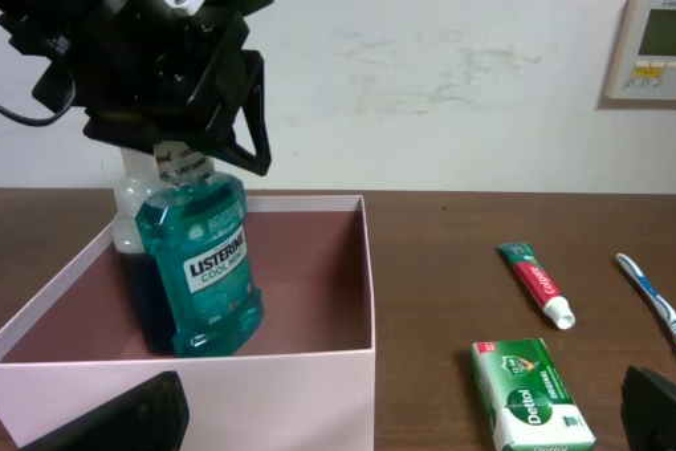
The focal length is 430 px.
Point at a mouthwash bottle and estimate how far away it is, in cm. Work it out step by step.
Position in the image: (191, 214)
Opposite edges: (153, 256), (244, 240)
Size in pixels = √((244 - 153)² + (256 - 240)²) = 92 px
Real size ≈ 5.9 cm
Distance from the camera = focal length × real size / size in pixels = 430 × 5.9 / 92 = 27.6 cm
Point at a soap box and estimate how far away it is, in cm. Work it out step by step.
Position in the image: (538, 426)
Opposite edges: (487, 415), (567, 392)
Size in pixels = √((567 - 487)² + (415 - 392)²) = 83 px
Real size ≈ 5.4 cm
Distance from the camera = focal length × real size / size in pixels = 430 × 5.4 / 83 = 28.0 cm
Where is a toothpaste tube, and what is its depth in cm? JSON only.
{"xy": [518, 254], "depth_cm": 45.9}
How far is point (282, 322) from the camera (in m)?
0.37
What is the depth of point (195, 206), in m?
0.26
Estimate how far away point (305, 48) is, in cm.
53.1
